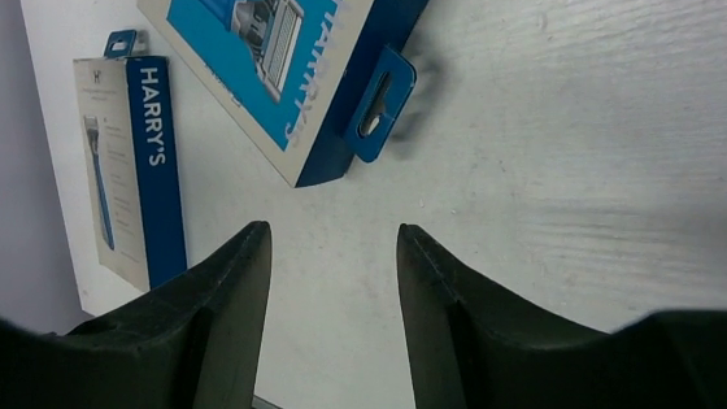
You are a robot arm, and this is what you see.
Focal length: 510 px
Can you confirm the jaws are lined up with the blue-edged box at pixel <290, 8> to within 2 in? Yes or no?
yes
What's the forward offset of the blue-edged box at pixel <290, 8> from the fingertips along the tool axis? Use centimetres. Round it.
12 cm
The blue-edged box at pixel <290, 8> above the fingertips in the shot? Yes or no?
yes
